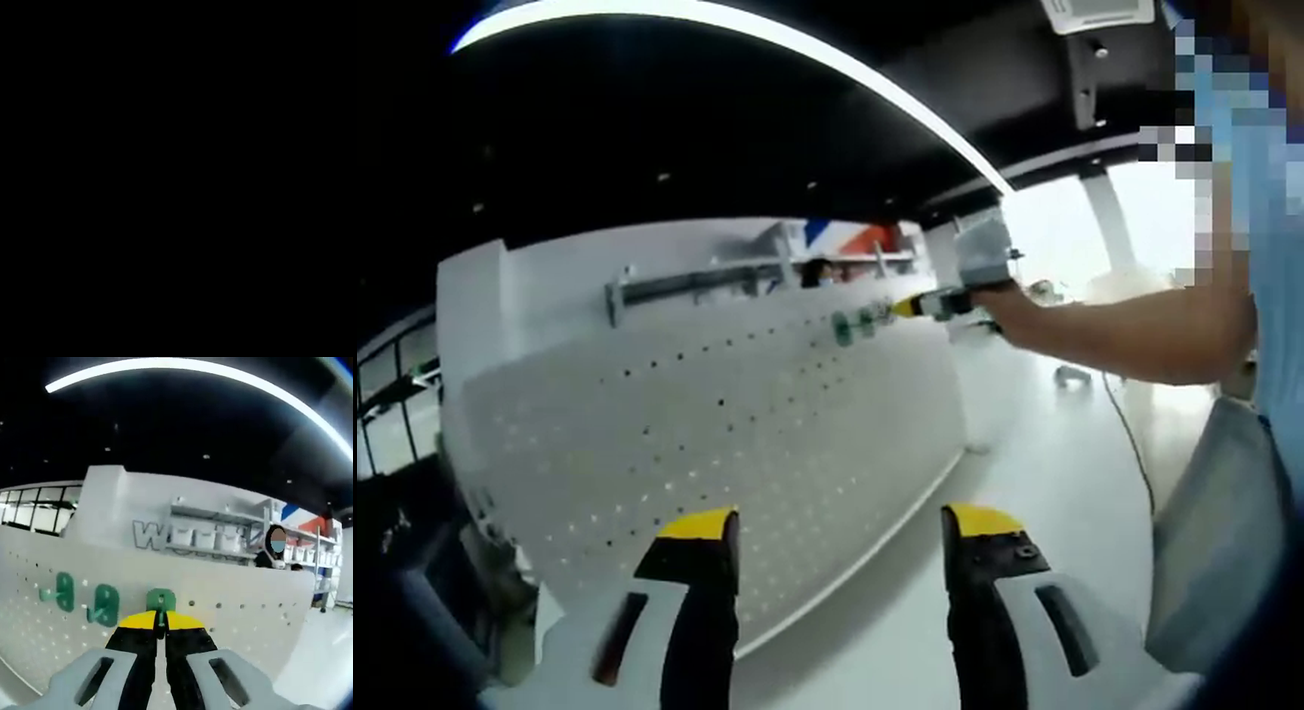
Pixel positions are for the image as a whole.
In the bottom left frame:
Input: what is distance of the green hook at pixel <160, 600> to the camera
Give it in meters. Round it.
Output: approximately 0.1 meters
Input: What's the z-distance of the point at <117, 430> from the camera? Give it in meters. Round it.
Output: approximately 1.9 meters
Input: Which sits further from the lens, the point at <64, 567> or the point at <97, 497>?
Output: the point at <97, 497>
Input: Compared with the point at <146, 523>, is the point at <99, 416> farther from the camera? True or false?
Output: false
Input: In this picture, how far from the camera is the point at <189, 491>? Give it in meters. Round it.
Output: approximately 2.7 meters
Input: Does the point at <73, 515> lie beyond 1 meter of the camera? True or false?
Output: true
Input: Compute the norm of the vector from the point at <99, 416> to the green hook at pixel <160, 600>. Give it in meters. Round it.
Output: approximately 2.5 meters
